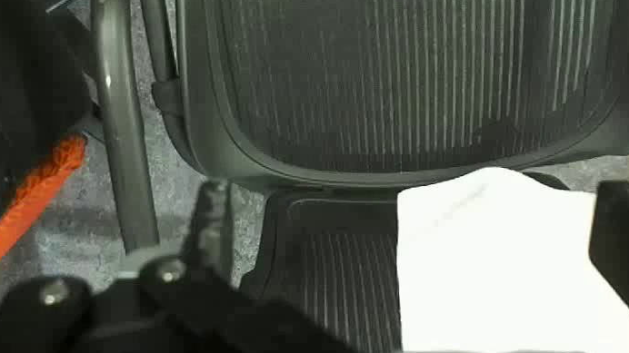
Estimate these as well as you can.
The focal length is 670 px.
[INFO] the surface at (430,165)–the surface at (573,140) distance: 161 mm
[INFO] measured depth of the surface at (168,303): 108 mm
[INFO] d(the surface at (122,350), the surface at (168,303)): 14 mm
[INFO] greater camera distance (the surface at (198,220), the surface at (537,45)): The surface at (537,45)
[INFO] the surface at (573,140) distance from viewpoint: 769 mm
